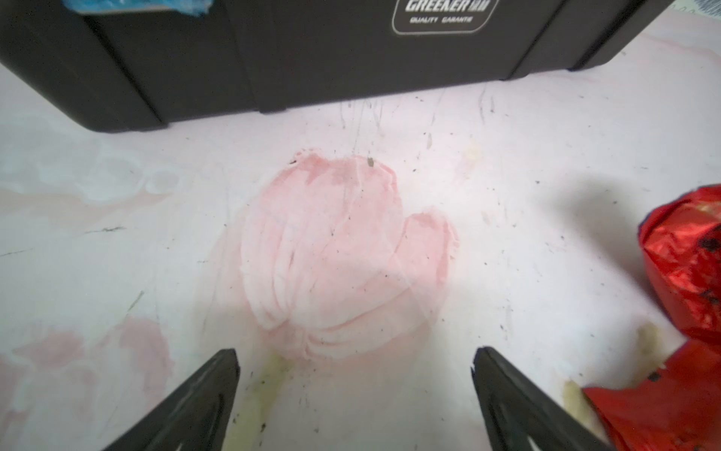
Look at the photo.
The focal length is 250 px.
Operator: which one closer to camera, the large black plastic toolbox near (313, 58) or the point at (394, 100)? Reply in plain English.
Robot: Of the two, the large black plastic toolbox near (313, 58) and the point at (394, 100), the one nearest the camera is the large black plastic toolbox near (313, 58).
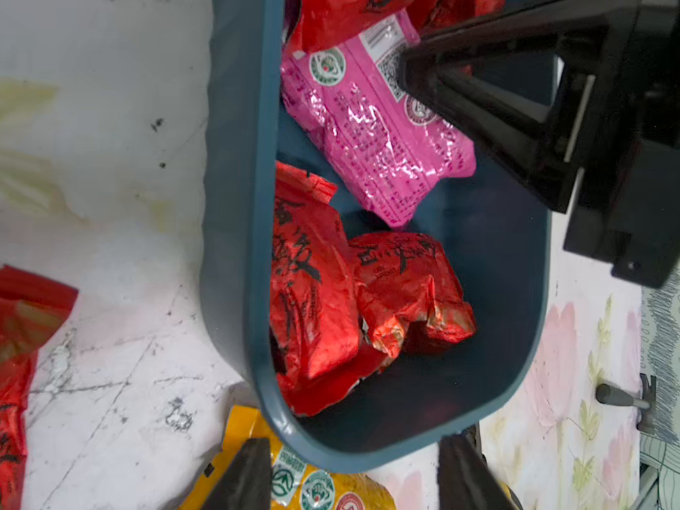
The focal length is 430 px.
Operator: which one closer to camera, the point at (268, 88) or the pink tea bag near (375, 138)? Reply in plain English.
Robot: Of the two, the point at (268, 88) and the pink tea bag near (375, 138), the one nearest the camera is the point at (268, 88).
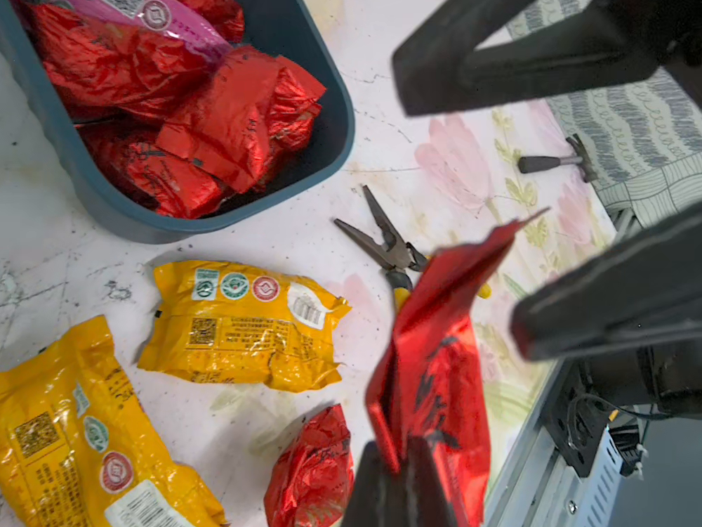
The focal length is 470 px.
Operator: which one closer to camera, the point at (592, 124) or the storage box near (267, 6)? Reply in plain English.
Robot: Of the two, the point at (592, 124) and the storage box near (267, 6), the one nearest the camera is the storage box near (267, 6).
